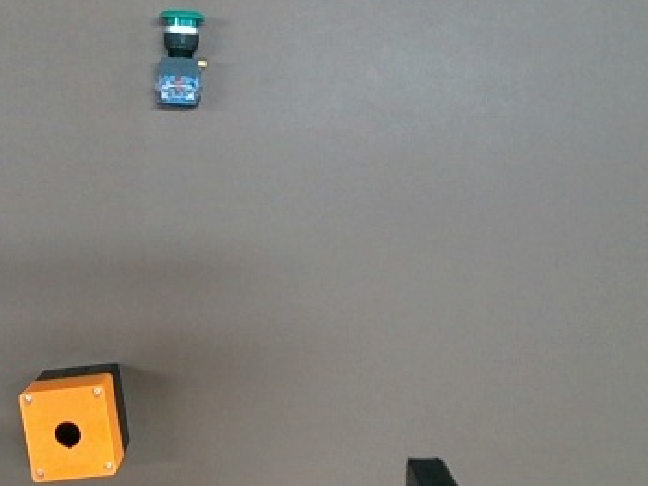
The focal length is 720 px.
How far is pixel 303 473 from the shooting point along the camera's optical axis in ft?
2.202

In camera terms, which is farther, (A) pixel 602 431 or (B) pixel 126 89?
(A) pixel 602 431

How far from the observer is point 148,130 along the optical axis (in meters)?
0.614

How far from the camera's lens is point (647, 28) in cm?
63.7

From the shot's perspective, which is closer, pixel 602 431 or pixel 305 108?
pixel 305 108

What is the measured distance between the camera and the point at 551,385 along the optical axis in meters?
0.677

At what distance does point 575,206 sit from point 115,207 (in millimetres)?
407

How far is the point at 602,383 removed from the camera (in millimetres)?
680

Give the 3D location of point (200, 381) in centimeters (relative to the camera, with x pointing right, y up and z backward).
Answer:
(-11.4, -12.6, -65.1)

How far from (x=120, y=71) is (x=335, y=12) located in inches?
7.60

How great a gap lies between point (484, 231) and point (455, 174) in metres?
0.058

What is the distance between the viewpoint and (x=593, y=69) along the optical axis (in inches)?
25.15

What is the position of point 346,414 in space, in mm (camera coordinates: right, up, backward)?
(18, -156, -666)

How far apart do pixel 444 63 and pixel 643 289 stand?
10.59 inches

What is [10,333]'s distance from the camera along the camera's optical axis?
0.629 metres

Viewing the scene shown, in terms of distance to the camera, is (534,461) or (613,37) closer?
(613,37)

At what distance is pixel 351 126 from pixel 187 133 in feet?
0.473

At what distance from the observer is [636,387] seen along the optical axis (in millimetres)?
683

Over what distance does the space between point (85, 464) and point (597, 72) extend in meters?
0.550

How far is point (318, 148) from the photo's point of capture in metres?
0.629

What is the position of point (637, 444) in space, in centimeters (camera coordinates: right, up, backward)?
(28.3, -18.3, -69.1)
